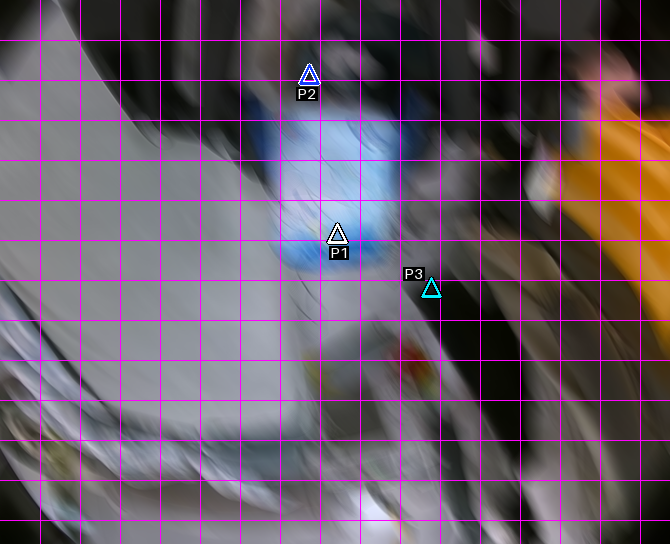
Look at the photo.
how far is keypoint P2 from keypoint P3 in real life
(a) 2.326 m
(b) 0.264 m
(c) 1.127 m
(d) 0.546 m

(d) 0.546 m

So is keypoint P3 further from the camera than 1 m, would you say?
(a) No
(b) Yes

(a) No

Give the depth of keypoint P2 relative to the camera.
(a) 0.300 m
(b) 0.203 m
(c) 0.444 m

(c) 0.444 m

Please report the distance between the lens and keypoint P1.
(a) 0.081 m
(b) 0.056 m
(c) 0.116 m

(c) 0.116 m

